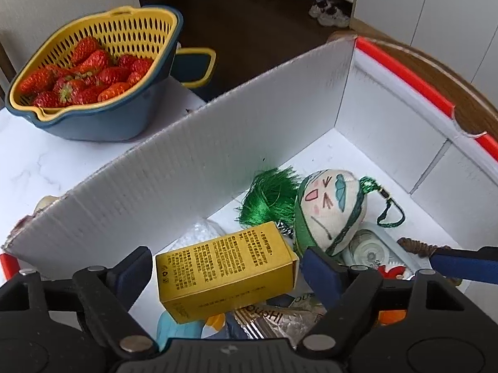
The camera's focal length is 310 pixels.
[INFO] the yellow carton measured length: 71 millimetres
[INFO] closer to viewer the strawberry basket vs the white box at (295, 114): the white box
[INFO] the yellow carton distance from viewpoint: 147 millimetres
